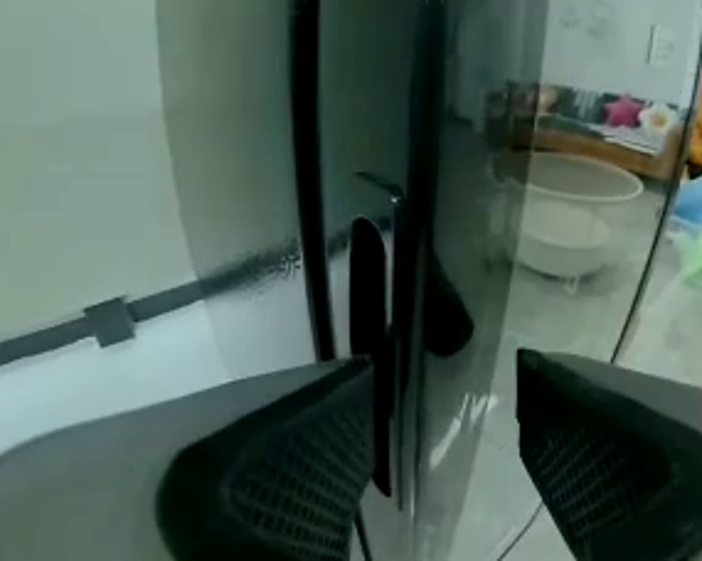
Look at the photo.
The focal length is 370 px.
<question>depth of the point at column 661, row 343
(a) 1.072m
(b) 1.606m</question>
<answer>a</answer>
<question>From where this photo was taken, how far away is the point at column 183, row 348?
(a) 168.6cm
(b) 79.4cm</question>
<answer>b</answer>
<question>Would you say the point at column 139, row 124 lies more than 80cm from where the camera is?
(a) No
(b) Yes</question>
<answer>a</answer>
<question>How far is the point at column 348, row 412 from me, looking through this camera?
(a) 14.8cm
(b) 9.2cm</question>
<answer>b</answer>
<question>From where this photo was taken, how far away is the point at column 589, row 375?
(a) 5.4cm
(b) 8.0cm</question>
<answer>b</answer>
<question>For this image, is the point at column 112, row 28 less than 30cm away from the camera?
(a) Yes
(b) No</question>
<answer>b</answer>
